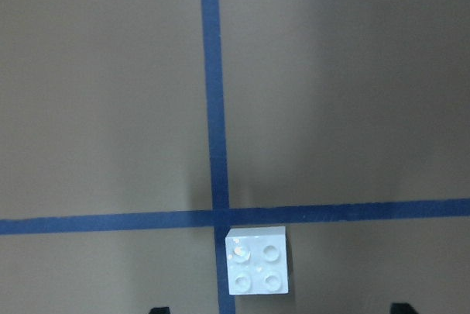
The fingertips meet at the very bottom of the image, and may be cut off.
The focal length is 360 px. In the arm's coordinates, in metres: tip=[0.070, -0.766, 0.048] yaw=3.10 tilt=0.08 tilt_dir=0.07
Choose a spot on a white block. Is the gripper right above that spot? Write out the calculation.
White block: at (255, 250)
Where the gripper would land: (277, 290)
Offset right in the image ≈ -0.012 m
Offset up in the image ≈ 0.021 m
Image right, in the arm's axes = (cos(yaw), sin(yaw)) = (cos(3.10), sin(3.10)) = (-0.999, 0.042)
Image up, in the arm's axes = (-sin(yaw), cos(yaw)) = (-0.042, -0.999)
Move = offset right · image right + offset up · image up = -0.012 · (-0.999, 0.042) + 0.021 · (-0.042, -0.999) = (0.011, -0.021) m
Goal = tip + move = (0.070, -0.766) + (0.011, -0.021) = (0.081, -0.787) m
Length of the move = √(0.011² + (-0.021)²) = 0.024 m
Lined up (within 0.02 m)? 0.024 ≥ 0.02, so no
